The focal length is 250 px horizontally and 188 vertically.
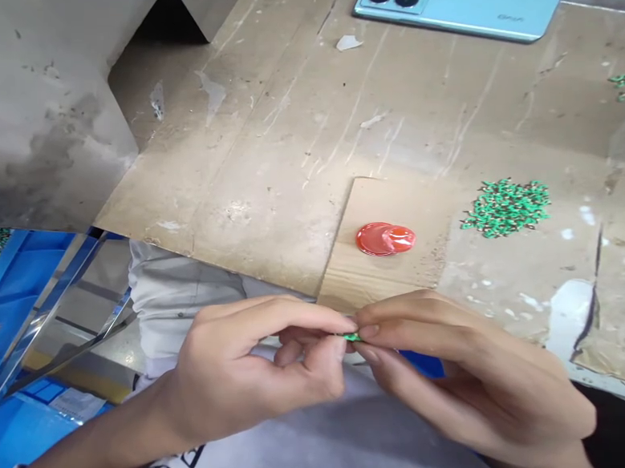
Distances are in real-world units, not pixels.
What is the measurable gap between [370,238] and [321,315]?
4.12 inches

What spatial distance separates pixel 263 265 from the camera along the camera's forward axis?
225mm

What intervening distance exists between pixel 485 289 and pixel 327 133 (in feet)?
0.730

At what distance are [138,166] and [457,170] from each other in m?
0.291

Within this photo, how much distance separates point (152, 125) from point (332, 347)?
0.279 meters

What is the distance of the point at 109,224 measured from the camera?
19.5 cm

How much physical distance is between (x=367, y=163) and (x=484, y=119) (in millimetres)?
111

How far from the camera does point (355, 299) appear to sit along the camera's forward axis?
23.7 cm

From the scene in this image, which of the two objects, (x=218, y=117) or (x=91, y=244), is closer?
(x=218, y=117)

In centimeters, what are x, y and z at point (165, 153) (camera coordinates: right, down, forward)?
(-13.9, -10.4, 21.0)

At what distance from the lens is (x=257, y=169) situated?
0.751 ft

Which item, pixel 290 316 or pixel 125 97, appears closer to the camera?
pixel 290 316

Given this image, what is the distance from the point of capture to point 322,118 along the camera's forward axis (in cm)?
24.4

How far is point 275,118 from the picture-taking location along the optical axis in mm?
234

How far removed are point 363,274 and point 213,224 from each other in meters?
0.144

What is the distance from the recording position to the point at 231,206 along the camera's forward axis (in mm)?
221

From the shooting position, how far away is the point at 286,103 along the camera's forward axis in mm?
237

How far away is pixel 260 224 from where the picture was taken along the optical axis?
8.93 inches

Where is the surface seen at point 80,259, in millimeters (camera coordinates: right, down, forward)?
(-435, 67, 376)

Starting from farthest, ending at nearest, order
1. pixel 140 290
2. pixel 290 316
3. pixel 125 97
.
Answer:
pixel 140 290
pixel 125 97
pixel 290 316

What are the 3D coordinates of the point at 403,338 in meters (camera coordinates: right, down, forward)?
(0.039, 0.063, 0.135)

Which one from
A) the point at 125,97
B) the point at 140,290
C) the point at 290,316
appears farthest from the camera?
the point at 140,290
